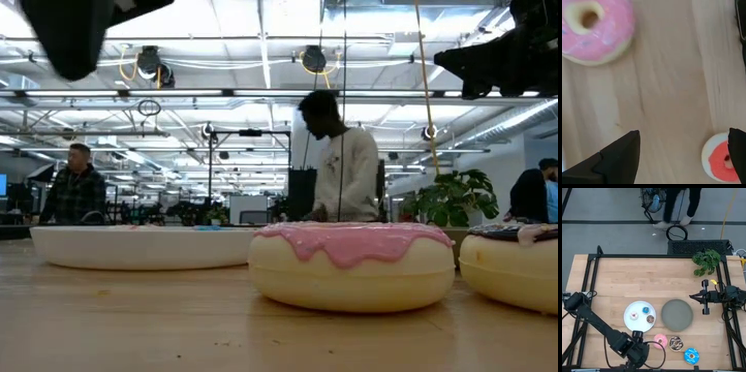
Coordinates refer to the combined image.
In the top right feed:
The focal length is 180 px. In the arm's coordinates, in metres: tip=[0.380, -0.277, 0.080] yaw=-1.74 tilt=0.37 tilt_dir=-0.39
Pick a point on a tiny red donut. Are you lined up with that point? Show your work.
Tiny red donut: at (724, 162)
Where the gripper would land: (668, 120)
Offset right in the image ≈ 0.056 m
Offset up in the image ≈ -0.041 m
Image right, in the arm's axes = (cos(yaw), sin(yaw)) = (cos(-1.74), sin(-1.74)) = (-0.168, -0.986)
Image up, in the arm's axes = (-sin(yaw), cos(yaw)) = (0.986, -0.168)
Move = offset right × image right + offset up × image up = 0.056 × (-0.168, -0.986) + (-0.041) × (0.986, -0.168) = (-0.050, -0.048) m
New position = tip + move = (0.380, -0.277) + (-0.050, -0.048) = (0.330, -0.325) m
Distance to move = √((-0.050)² + (-0.048)²) = 0.069 m
Lined up (within 0.02 m)? 0.069 ≥ 0.02, so no
